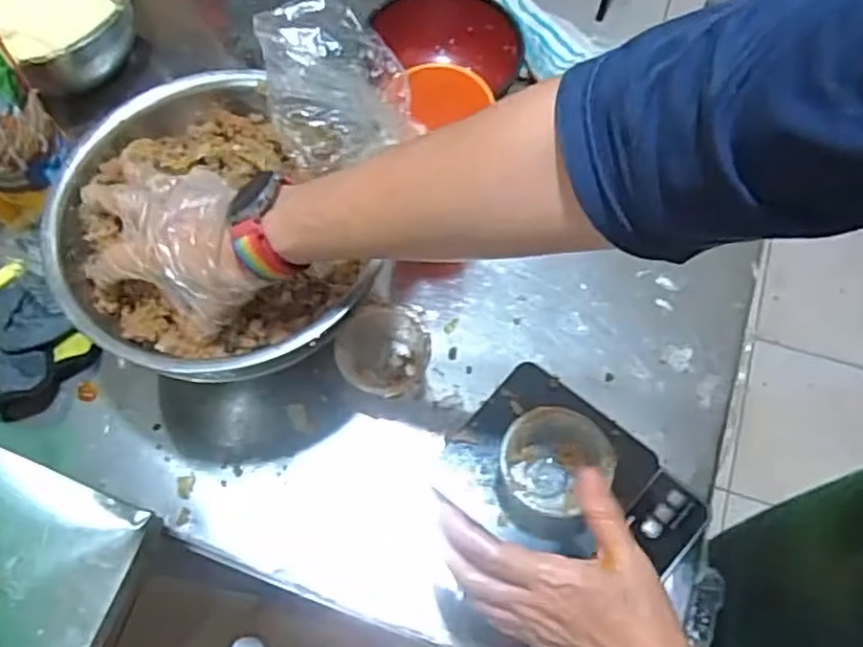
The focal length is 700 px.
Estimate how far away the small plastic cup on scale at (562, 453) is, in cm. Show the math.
Edges: (498, 463), (617, 463)
Actual span ≈ 8.5 cm
Span in the image = 617 - 498 = 119 px
Depth = focal length × actual span / span in the image = 700 × 8.5 / 119 = 50.0 cm
